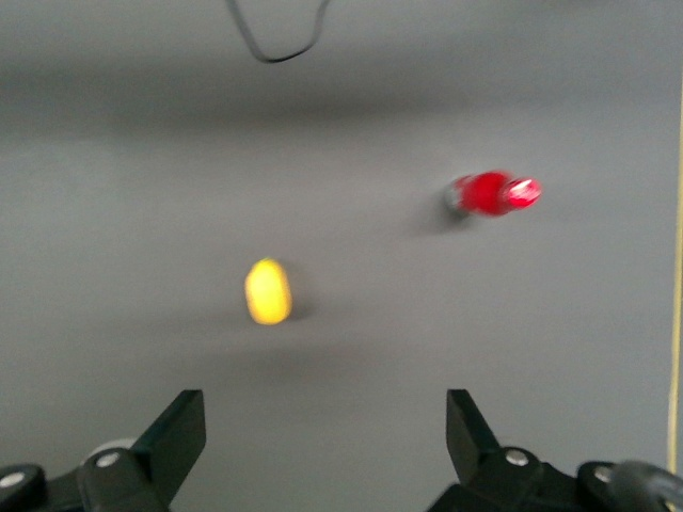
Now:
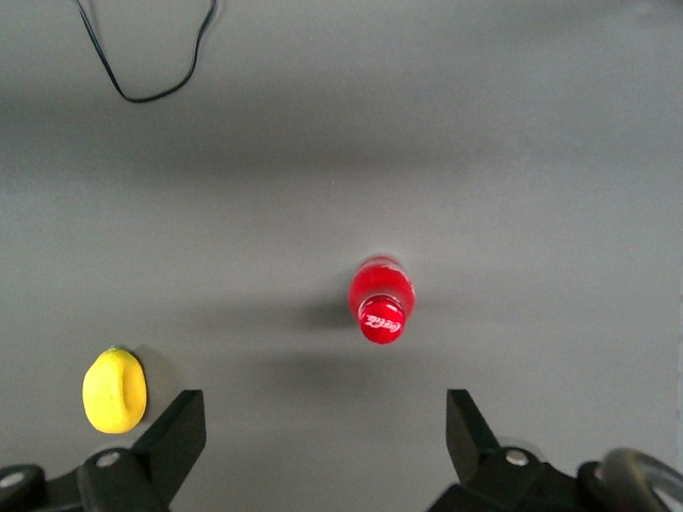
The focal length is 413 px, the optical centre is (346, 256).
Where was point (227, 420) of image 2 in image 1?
[352, 310]
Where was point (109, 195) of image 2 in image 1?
[251, 138]
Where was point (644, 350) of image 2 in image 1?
[650, 235]
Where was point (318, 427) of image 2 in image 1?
[421, 309]
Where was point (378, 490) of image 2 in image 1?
[466, 353]
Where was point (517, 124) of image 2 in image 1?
[561, 73]
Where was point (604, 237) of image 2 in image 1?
[623, 155]
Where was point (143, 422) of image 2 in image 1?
[285, 318]
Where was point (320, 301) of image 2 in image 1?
[421, 213]
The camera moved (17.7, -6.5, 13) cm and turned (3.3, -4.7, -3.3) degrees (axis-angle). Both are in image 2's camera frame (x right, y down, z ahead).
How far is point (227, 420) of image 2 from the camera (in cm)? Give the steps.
Match in image 1: (352, 310)
Lens distortion: small
Corrected for the turn = (352, 310) rotated by (-3.3, 4.7, 3.3) degrees = (382, 336)
Disparity in x = 382 - 227 = 155 px
Pixels from centre = 382 - 346 = 36 px
Depth = (focal length · move right - pixels from centre · move ahead) / disparity = (413 · 17.7 - 36 · 13) / 155 = (7310.1 - 468) / 155 = 6842.1 / 155 = 44.1 cm
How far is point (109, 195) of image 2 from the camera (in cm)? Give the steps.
Match in image 1: (251, 138)
Lens distortion: small
Corrected for the turn = (251, 138) rotated by (-3.3, 4.7, 3.3) degrees = (293, 161)
Disparity in x = 293 - 109 = 184 px
Pixels from centre = 293 - 346 = -53 px
Depth = (focal length · move right - pixels from centre · move ahead) / disparity = (413 · 17.7 - (-53) · 13) / 184 = (7310.1 - (-689)) / 184 = 7999.1 / 184 = 43.5 cm
